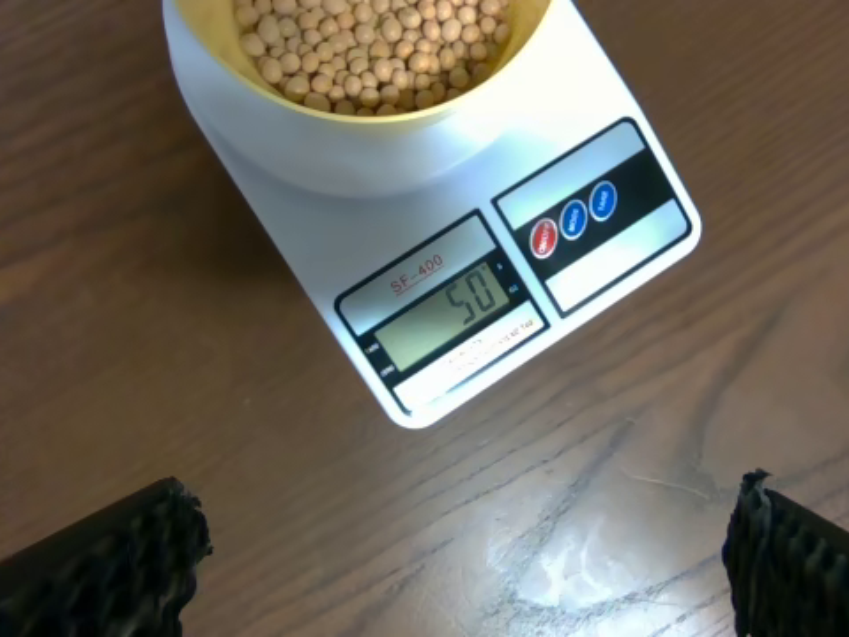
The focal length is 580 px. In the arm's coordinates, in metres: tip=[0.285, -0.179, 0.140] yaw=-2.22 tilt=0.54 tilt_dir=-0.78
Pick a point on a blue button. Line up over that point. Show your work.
Blue button: at (604, 195)
Where the gripper would land: (439, 426)
Offset right in the picture ≈ 0.063 m
Offset up in the picture ≈ 0.093 m
Picture right, in the arm's axes = (cos(yaw), sin(yaw)) = (cos(-2.22), sin(-2.22)) = (-0.605, -0.797)
Picture up, in the arm's axes = (-sin(yaw), cos(yaw)) = (0.797, -0.605)
Move = offset right × picture right + offset up × picture up = 0.063 × (-0.605, -0.797) + 0.093 × (0.797, -0.605) = (0.036, -0.106) m
Goal = tip + move = (0.285, -0.179) + (0.036, -0.106) = (0.321, -0.285) m
Length of the move = √(0.036² + (-0.106)²) = 0.112 m
Lined up to begin with (within 0.02 m)? 0.112 ≥ 0.02, so no
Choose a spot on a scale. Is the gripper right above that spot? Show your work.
Scale: at (458, 271)
Where the gripper would land: (439, 426)
Offset right in the picture ≈ 0.006 m
Offset up in the picture ≈ 0.062 m
Picture right, in the arm's axes = (cos(yaw), sin(yaw)) = (cos(-2.22), sin(-2.22)) = (-0.605, -0.797)
Picture up, in the arm's axes = (-sin(yaw), cos(yaw)) = (0.797, -0.605)
Move = offset right × picture right + offset up × picture up = 0.006 × (-0.605, -0.797) + 0.062 × (0.797, -0.605) = (0.046, -0.042) m
Goal = tip + move = (0.285, -0.179) + (0.046, -0.042) = (0.331, -0.221) m
Length of the move = √(0.046² + (-0.042)²) = 0.062 m
Lined up (within 0.02 m)? 0.062 ≥ 0.02, so no
